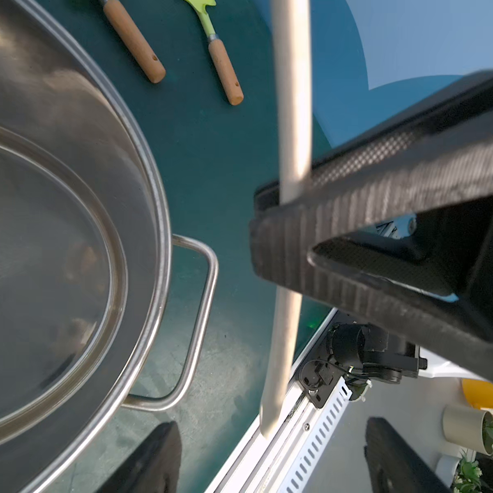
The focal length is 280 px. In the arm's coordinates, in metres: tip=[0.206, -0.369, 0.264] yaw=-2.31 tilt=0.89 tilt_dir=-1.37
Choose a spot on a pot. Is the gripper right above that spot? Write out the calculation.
Pot: at (28, 237)
Spot straight below the gripper: (194, 381)
Gap right in the picture ≈ -0.099 m
Gap up in the picture ≈ 0.103 m
Picture right, in the arm's axes = (cos(yaw), sin(yaw)) = (cos(-2.31), sin(-2.31)) = (-0.674, -0.739)
Picture up, in the arm's axes = (-sin(yaw), cos(yaw)) = (0.739, -0.674)
Move = gap right × picture right + gap up × picture up = -0.099 × (-0.674, -0.739) + 0.103 × (0.739, -0.674) = (0.143, 0.004) m
New position = tip + move = (0.206, -0.369) + (0.143, 0.004) = (0.349, -0.365) m
Length of the move = √(0.143² + 0.004²) = 0.143 m
Lined up (within 0.02 m)? 0.143 ≥ 0.02, so no
